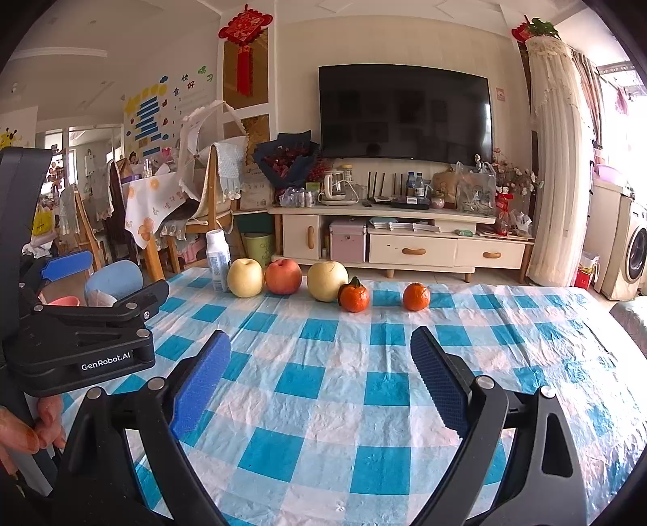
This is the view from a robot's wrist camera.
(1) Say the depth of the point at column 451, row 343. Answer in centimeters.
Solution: About 33.4 centimeters from the camera.
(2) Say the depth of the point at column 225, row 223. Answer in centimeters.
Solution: About 163.1 centimeters from the camera.
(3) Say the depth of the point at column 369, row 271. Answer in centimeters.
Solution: About 157.8 centimeters from the camera.
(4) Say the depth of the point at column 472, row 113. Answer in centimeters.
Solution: About 122.4 centimeters from the camera.
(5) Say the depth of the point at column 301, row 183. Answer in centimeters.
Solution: About 158.6 centimeters from the camera.
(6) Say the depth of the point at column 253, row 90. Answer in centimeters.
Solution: About 151.9 centimeters from the camera.
